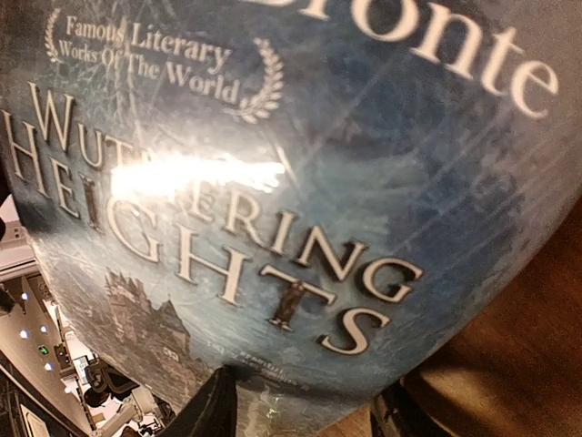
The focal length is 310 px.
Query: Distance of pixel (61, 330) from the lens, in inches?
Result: Around 122.0 inches.
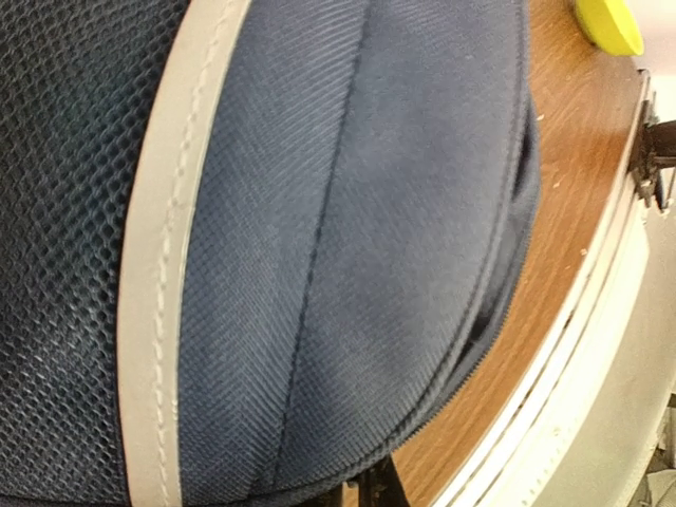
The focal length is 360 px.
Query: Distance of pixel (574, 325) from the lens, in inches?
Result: Around 10.1 inches.
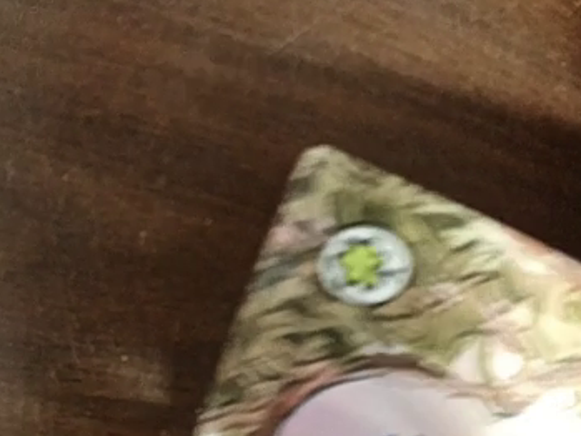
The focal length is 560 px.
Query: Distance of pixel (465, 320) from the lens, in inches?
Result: Around 3.4 inches.
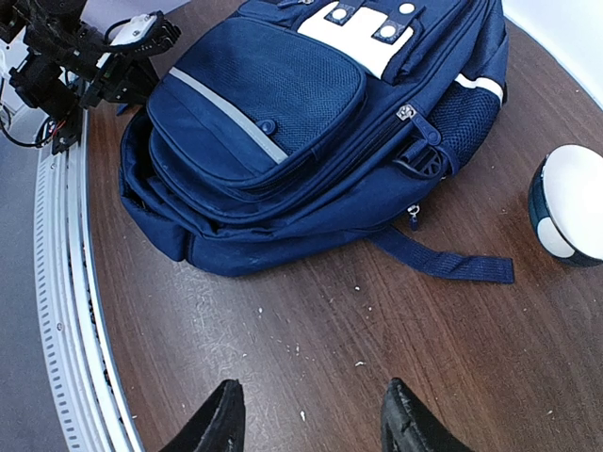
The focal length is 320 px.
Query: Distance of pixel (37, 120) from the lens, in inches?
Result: Around 19.6 inches.
